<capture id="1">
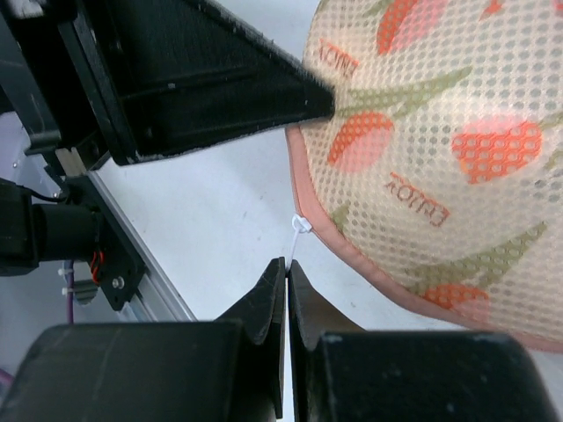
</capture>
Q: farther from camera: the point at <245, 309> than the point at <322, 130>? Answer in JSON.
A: {"value": false}
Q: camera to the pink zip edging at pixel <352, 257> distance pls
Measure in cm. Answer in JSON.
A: {"value_cm": 12.6}
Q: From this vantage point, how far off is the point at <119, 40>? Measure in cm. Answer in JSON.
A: {"value_cm": 11.5}
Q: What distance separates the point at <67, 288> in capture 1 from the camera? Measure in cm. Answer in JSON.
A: {"value_cm": 44.6}
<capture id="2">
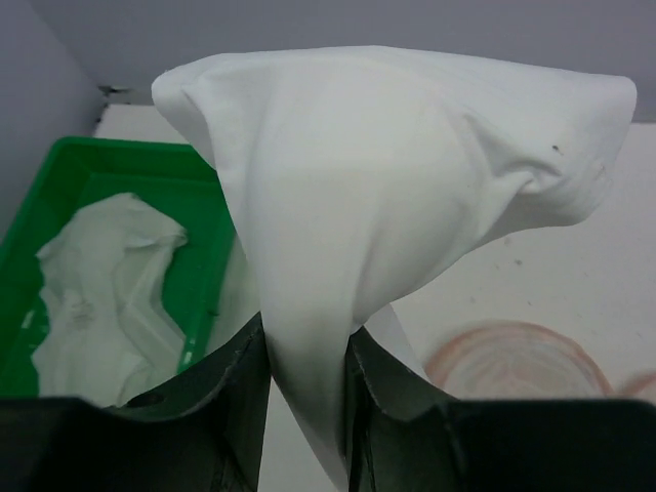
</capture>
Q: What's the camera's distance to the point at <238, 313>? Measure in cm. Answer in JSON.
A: {"value_cm": 44.6}
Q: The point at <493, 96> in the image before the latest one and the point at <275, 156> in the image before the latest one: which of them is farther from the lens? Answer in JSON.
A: {"value": "point at <275, 156> in the image before the latest one"}
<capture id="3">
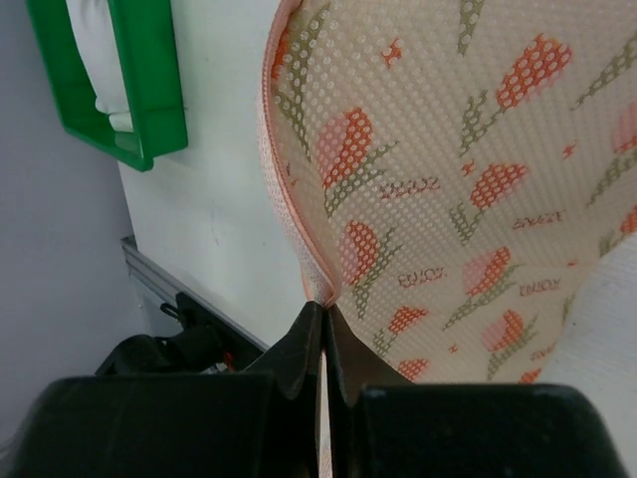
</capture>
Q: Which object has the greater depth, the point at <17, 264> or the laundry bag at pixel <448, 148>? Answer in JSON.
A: {"value": "point at <17, 264>"}
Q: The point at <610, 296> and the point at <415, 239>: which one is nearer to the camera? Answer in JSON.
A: {"value": "point at <415, 239>"}
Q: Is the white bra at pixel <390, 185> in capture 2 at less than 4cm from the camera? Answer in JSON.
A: {"value": false}
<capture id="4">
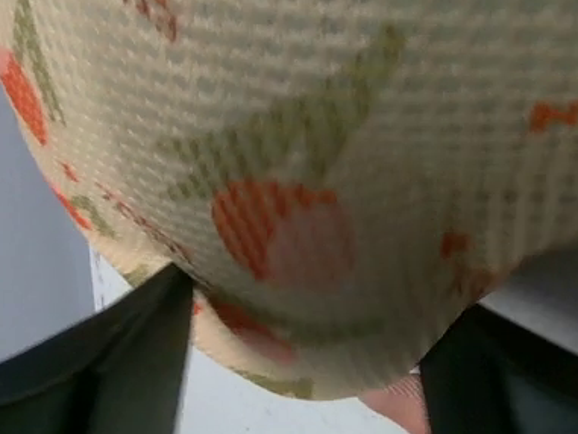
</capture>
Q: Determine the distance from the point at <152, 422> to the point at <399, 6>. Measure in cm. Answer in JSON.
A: {"value_cm": 8.6}
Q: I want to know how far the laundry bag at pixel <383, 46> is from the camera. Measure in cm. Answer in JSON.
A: {"value_cm": 6.9}
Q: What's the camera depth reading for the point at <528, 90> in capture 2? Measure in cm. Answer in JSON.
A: {"value_cm": 11.0}
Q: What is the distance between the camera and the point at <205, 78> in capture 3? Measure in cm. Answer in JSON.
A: {"value_cm": 38.0}
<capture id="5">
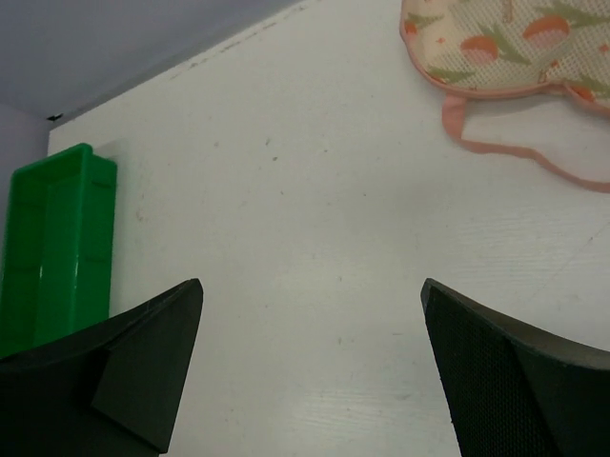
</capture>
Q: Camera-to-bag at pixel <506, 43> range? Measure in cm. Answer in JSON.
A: {"value_cm": 29.4}
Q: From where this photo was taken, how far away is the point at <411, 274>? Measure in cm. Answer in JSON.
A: {"value_cm": 36.6}
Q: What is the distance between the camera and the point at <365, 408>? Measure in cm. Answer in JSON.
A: {"value_cm": 37.0}
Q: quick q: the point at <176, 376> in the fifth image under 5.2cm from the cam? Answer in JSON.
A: {"value": false}
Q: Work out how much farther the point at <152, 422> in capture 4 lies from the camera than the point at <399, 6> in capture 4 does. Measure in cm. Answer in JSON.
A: {"value_cm": 4.7}
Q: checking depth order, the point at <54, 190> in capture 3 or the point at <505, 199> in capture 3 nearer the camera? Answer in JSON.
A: {"value": "point at <505, 199> in capture 3"}
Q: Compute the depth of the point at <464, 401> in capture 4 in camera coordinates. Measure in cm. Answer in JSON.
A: {"value_cm": 10.0}
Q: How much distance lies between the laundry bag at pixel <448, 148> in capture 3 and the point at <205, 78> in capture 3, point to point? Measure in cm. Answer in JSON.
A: {"value_cm": 31.0}
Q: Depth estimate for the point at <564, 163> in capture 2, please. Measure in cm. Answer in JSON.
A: {"value_cm": 10.6}
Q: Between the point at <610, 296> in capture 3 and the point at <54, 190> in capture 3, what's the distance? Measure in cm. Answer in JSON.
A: {"value_cm": 70.8}
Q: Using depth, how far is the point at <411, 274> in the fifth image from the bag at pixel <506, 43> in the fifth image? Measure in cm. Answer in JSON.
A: {"value_cm": 21.2}
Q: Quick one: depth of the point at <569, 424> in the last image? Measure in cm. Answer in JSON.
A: {"value_cm": 6.4}
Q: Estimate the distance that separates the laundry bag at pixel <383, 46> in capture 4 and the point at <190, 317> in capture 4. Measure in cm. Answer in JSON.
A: {"value_cm": 9.1}
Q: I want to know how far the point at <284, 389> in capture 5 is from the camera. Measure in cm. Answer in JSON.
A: {"value_cm": 41.8}
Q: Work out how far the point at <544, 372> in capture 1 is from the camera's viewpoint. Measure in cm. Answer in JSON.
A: {"value_cm": 16.9}
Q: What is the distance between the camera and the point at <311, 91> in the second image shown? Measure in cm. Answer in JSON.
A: {"value_cm": 11.1}
